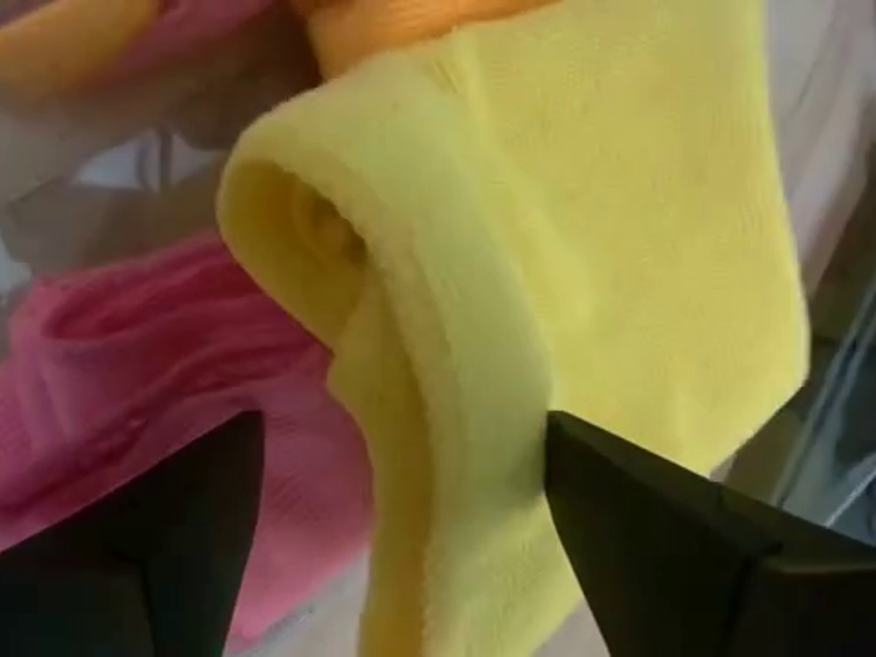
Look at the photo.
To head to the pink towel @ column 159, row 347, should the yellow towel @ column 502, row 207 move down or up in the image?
down
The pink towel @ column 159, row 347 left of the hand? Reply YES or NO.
YES
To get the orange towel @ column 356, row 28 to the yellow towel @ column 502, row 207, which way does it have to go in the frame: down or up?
down
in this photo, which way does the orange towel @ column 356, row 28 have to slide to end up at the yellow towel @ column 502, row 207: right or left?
right
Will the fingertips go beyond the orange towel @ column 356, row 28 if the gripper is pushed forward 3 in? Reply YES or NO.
YES
